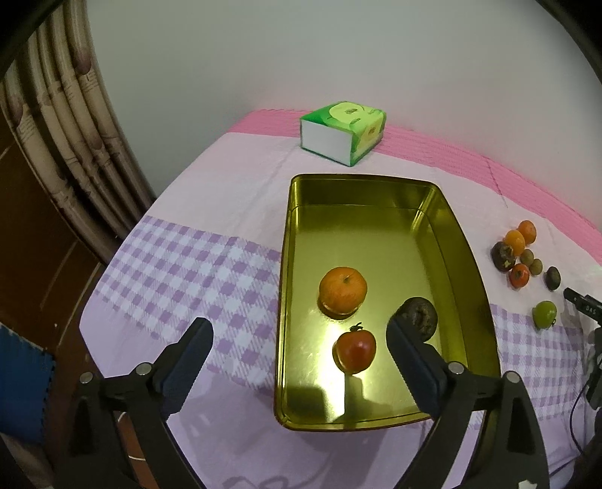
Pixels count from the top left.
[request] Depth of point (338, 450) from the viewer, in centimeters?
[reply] 13.4 centimeters
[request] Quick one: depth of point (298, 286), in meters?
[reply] 0.218 meters
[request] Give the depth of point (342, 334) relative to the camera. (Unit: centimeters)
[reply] 17.3 centimeters
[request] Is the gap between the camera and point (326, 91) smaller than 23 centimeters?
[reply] nope
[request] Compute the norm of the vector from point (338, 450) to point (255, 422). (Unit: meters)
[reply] 0.071 meters
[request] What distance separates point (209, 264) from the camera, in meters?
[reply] 0.236 meters
